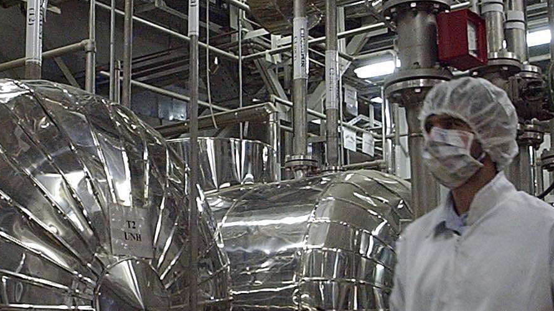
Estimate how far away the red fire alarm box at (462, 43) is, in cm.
214.1
